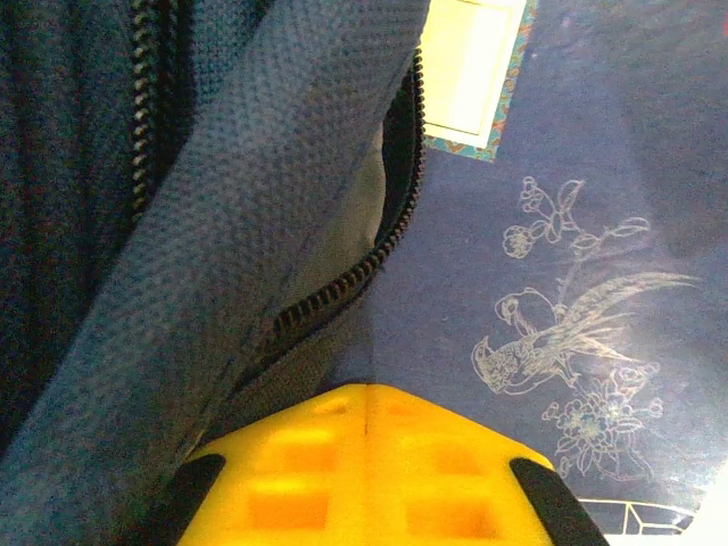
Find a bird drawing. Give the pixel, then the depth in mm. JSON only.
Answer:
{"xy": [569, 330], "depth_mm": 112}

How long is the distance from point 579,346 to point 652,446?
3.9 cm

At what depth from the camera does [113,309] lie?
0.054m

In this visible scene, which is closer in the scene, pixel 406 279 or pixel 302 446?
pixel 302 446

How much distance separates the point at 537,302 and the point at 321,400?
6.1 centimetres

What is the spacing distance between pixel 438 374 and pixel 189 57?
83 millimetres

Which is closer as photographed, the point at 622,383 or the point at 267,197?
the point at 267,197

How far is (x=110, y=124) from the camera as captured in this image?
7.2cm

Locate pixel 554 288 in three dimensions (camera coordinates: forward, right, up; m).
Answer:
(0.112, 0.048, -0.004)

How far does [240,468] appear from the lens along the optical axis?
0.061m

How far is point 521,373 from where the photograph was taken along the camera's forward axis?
0.110 m

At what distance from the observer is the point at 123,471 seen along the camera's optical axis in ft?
0.171

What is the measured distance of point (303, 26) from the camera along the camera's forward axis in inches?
2.36

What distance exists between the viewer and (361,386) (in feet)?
0.292

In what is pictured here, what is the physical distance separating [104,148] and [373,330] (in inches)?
2.46

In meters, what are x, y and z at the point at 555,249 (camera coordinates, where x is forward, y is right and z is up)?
(0.110, 0.048, 0.005)

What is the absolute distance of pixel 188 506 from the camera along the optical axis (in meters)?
0.053

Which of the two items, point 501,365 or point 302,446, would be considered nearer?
point 302,446
